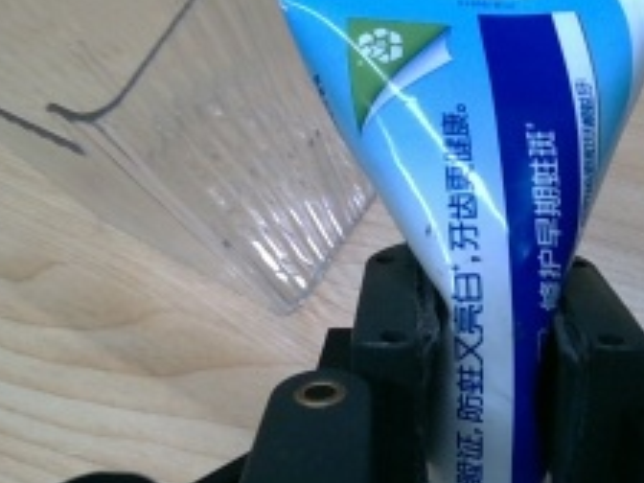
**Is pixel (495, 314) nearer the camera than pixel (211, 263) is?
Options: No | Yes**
Yes

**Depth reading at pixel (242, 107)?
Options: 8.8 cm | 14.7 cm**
14.7 cm

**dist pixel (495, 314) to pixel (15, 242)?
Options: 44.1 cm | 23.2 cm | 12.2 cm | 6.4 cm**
23.2 cm

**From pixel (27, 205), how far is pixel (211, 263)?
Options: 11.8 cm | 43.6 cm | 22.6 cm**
11.8 cm

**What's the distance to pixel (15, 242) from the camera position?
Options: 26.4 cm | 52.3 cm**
26.4 cm

